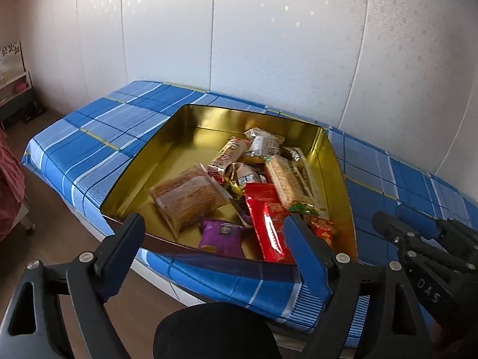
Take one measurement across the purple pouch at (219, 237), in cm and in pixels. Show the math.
Actual size ≈ 4.2 cm
Edge pixels: (201, 234), (242, 241)
Apparent size = √((242 − 201)² + (241 − 234)²) = 42 px
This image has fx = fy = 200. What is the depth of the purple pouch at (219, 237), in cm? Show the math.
Distance from the camera = focal length × actual size ÷ apparent size = 200 × 4.2 ÷ 42 = 20.0 cm
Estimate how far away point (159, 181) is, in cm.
29.1
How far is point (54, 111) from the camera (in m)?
1.380
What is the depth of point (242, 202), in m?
0.235
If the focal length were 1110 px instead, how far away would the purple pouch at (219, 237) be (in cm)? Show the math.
Distance from the camera = focal length × actual size ÷ apparent size = 1110 × 4.2 ÷ 42 = 111.0 cm
